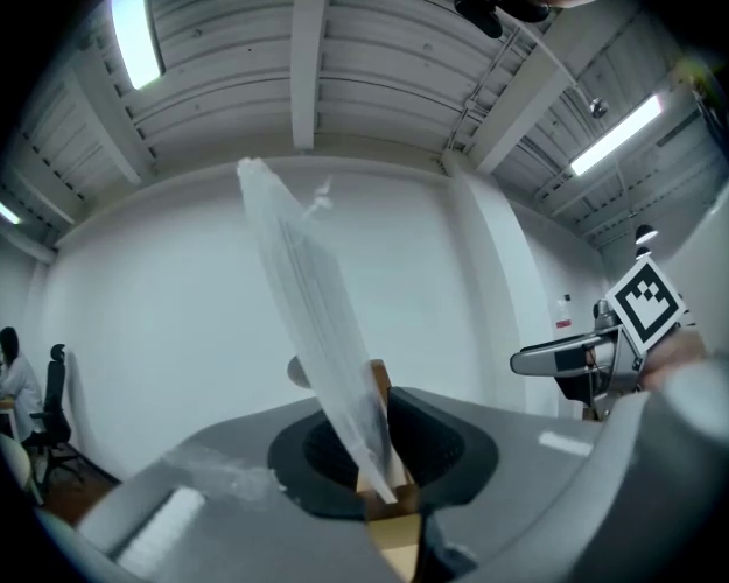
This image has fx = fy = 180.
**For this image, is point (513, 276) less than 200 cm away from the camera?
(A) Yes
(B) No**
(A) Yes

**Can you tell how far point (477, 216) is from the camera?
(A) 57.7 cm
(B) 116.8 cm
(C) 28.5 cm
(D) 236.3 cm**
(B) 116.8 cm

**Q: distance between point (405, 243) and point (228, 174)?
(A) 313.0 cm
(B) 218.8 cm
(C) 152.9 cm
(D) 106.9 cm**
(C) 152.9 cm

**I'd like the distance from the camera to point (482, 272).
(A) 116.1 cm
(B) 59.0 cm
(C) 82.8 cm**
(A) 116.1 cm

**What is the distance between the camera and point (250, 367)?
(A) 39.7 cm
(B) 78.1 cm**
(B) 78.1 cm

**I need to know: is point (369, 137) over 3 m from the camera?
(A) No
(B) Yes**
(A) No

